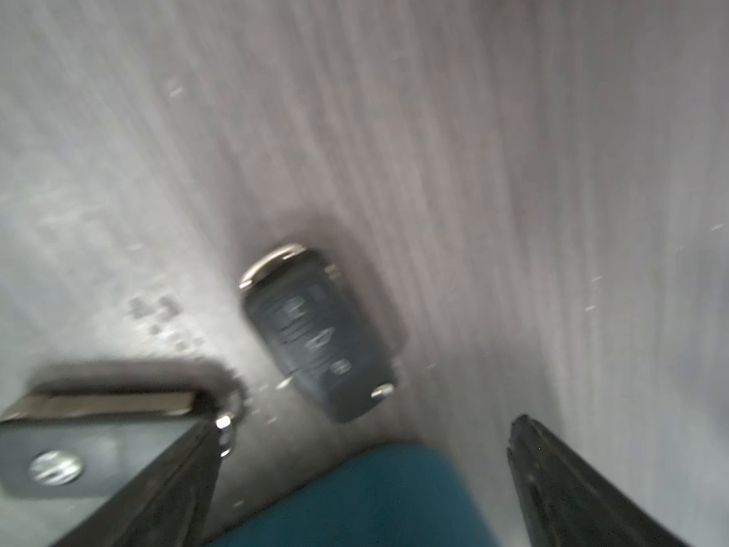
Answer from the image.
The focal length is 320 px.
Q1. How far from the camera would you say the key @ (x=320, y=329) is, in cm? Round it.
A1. About 11 centimetres

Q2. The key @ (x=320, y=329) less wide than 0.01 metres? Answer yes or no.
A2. No

